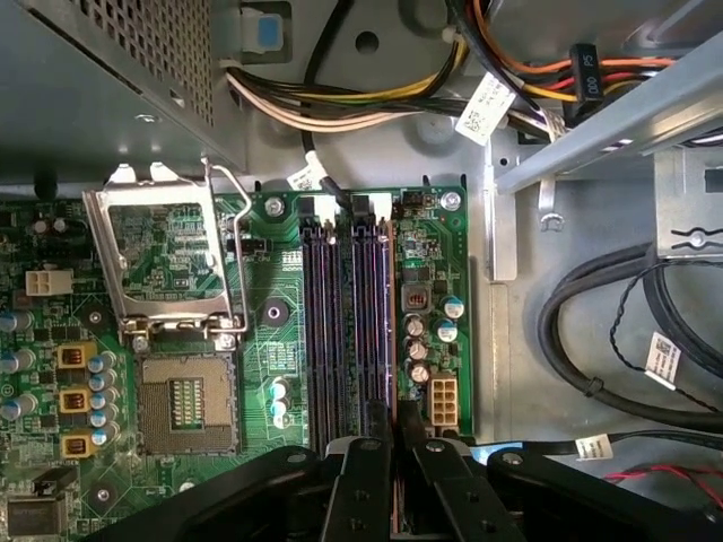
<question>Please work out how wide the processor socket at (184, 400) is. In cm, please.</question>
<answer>4cm</answer>
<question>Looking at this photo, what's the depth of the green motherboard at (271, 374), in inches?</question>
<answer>7in</answer>
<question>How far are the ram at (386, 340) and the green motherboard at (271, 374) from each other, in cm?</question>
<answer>5cm</answer>
